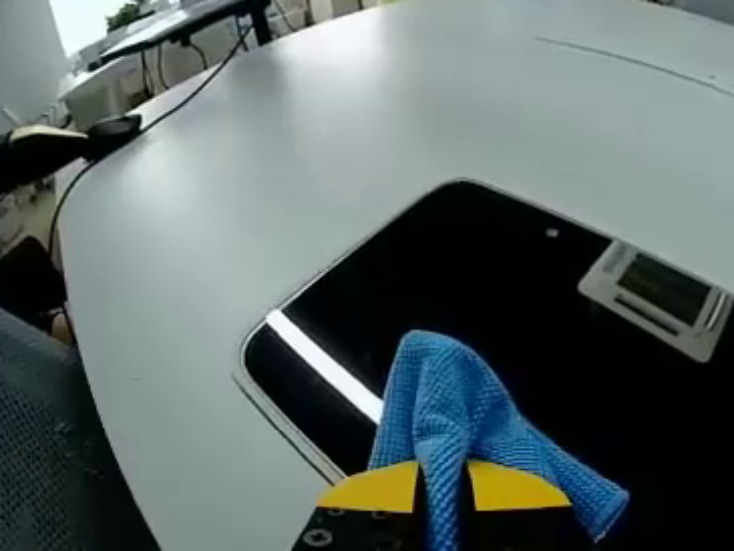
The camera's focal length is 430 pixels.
[request] I'm wondering how far pixel (570, 517) is from the cloth at (449, 401). Tell me briefly.
[reply] The actual distance between the cloth at (449, 401) and pixel (570, 517) is close to 5.0 centimeters.
[request] What's the camera's distance to the cloth at (449, 401)? Tell me briefly.
[reply] Looking through the camera, the cloth at (449, 401) is about 11.6 centimeters away.
[request] What distance is pixel (411, 194) from the camera at? Tell me briefly.
[reply] The distance between the lens and pixel (411, 194) is 24.4 centimeters.
[request] Out of pixel (429, 352) and pixel (246, 149), which one is the farther away? Tell me briefly.
[reply] In this photo, of pixel (429, 352) and pixel (246, 149), the more distant one is pixel (246, 149).
[request] In this picture, how far from the camera is pixel (139, 246)? Tell me briefly.
[reply] Pixel (139, 246) lies at roughly 27.2 centimeters from the camera.
[request] Of pixel (582, 43) and pixel (570, 517), which lies nearer to the camera? Tell me briefly.
[reply] Measured from the camera, the closer of pixel (582, 43) and pixel (570, 517) is pixel (570, 517).
